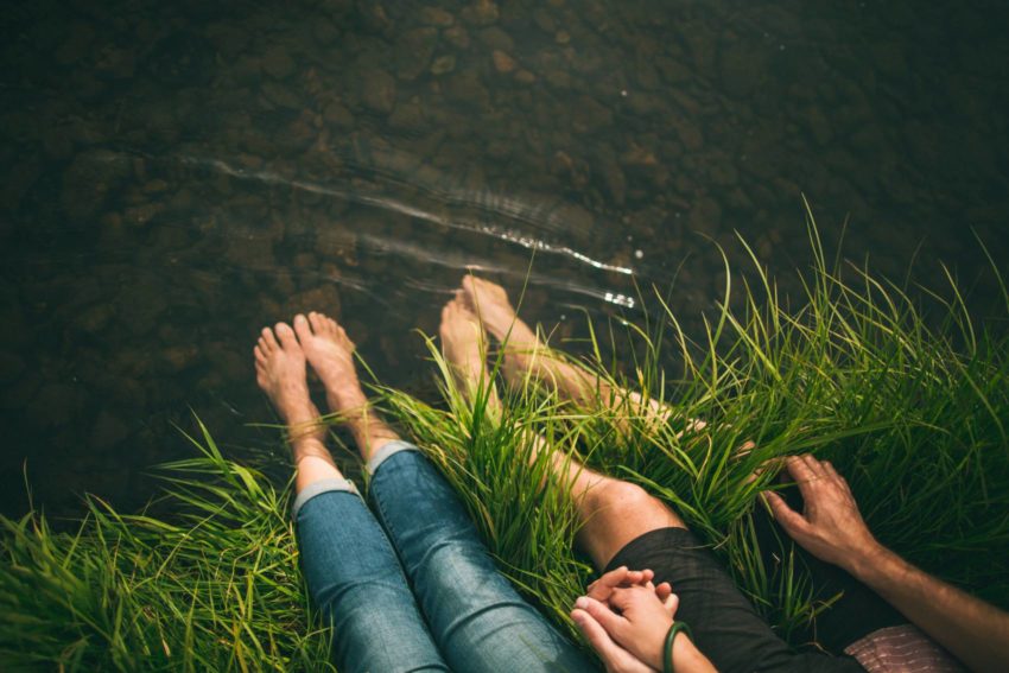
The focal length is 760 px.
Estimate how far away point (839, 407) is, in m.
1.368
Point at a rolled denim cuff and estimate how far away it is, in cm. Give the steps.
Position in the image: (321, 490)
Endpoints: (291, 506), (353, 482)
Span in the image = sqrt((353 - 291)**2 + (506 - 482)**2) = 66 px
True span ~ 12.5 cm
Depth = focal length * true span / span in the image = 760 * 12.5 / 66 = 143.9 cm
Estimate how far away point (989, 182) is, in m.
2.068
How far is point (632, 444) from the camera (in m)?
1.427
